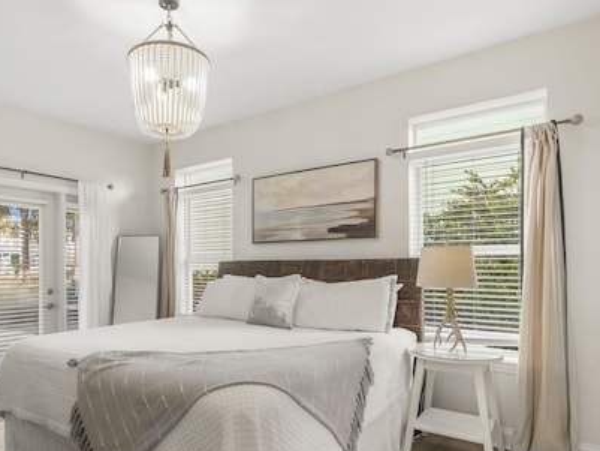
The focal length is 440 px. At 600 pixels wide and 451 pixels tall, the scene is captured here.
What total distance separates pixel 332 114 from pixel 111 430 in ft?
9.87

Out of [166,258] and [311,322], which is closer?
[311,322]

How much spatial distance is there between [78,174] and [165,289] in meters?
1.51

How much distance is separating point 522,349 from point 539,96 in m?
1.61

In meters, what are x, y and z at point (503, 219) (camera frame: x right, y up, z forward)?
(1.36, 0.03, 3.16)

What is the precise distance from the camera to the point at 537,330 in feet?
9.18

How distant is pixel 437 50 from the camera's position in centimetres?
321

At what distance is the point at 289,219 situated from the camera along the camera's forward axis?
3.97m

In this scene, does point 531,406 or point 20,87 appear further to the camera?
point 20,87

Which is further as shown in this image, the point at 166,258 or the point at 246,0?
the point at 166,258

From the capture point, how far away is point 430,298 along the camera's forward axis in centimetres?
338

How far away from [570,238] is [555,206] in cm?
22

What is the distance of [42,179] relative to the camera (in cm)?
403

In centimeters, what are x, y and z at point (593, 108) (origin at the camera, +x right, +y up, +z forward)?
(171, 67, 286)

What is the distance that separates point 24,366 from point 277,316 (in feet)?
5.21

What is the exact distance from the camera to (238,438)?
1349 millimetres

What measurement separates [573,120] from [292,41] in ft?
5.83

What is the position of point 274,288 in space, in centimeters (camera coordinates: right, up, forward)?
(-20, -47, 323)

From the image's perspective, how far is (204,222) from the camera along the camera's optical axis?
4677mm

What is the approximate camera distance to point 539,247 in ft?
9.32

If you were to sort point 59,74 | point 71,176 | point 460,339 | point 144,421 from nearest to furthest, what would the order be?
1. point 144,421
2. point 460,339
3. point 59,74
4. point 71,176

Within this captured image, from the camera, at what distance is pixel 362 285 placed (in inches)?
123

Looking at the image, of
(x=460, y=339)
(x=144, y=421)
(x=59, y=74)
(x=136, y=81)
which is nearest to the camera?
(x=144, y=421)
